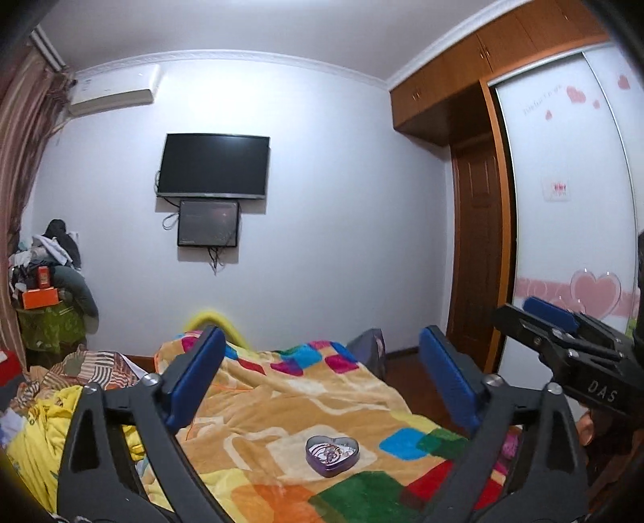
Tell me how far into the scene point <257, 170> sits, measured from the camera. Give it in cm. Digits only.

148.7

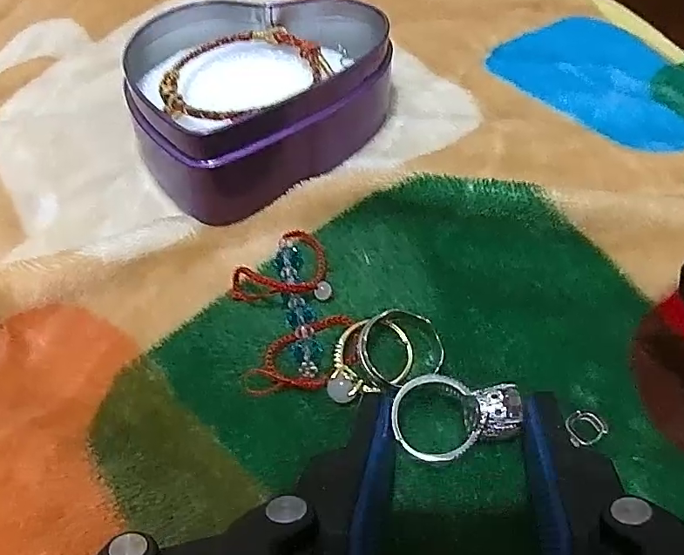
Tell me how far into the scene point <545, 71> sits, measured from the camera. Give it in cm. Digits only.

21.0

